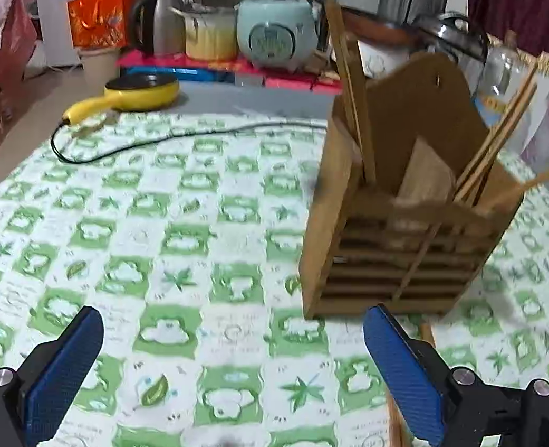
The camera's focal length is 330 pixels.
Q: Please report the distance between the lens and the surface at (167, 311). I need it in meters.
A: 0.228 m
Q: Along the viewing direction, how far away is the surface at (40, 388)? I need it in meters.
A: 0.057 m
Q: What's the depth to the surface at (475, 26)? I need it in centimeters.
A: 69.3 cm
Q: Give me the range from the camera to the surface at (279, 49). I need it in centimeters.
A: 72.5 cm
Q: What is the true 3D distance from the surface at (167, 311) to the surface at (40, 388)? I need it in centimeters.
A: 17.4 cm
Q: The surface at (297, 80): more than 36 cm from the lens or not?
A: Yes
